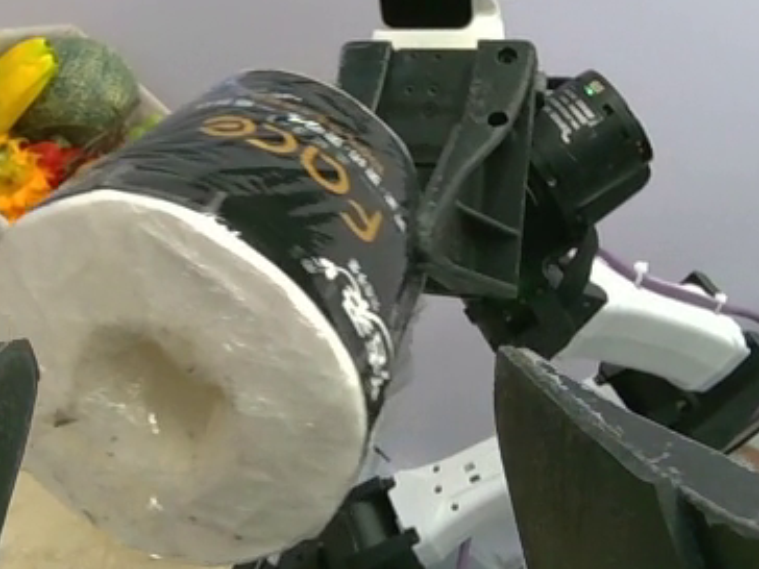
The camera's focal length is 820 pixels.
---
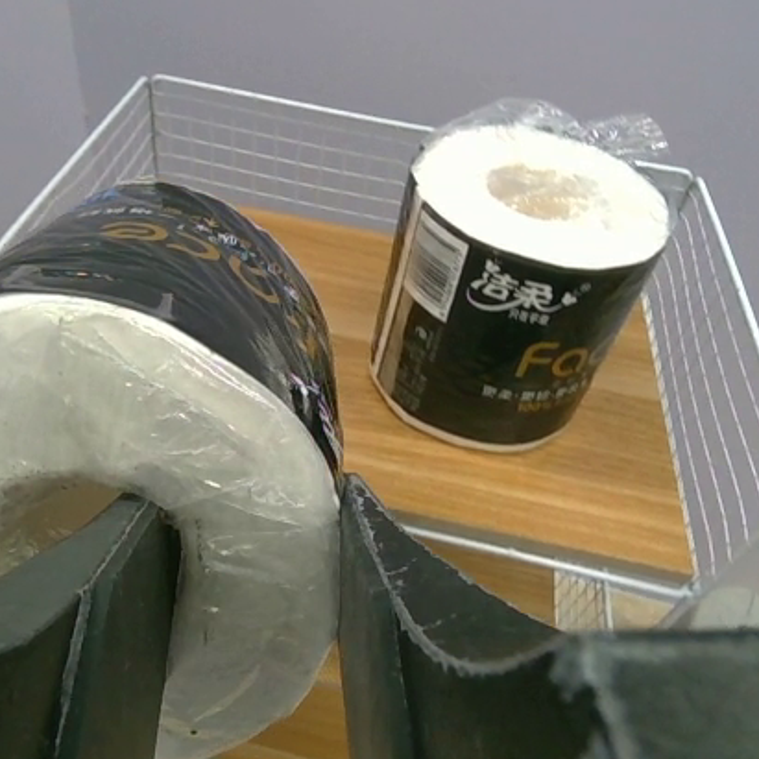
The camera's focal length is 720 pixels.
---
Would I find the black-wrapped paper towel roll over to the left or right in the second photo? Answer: Right.
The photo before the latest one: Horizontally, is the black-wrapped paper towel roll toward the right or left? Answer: Left.
